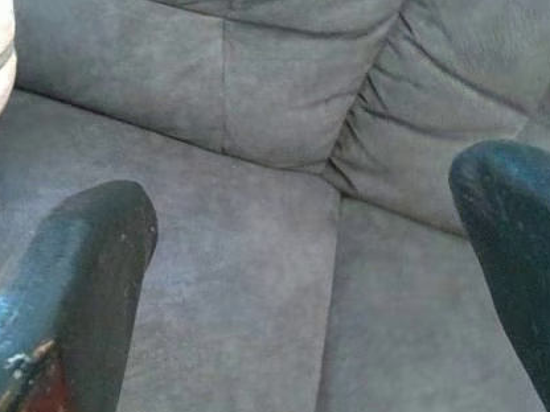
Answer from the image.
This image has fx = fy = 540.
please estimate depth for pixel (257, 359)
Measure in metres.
0.388 metres
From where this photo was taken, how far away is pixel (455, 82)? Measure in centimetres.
47.3 centimetres
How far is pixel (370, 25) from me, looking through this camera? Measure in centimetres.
45.9 centimetres
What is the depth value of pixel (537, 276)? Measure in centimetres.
7.7 centimetres
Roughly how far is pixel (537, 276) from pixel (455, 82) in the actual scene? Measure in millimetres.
430 millimetres
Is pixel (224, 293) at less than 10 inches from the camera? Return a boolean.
false
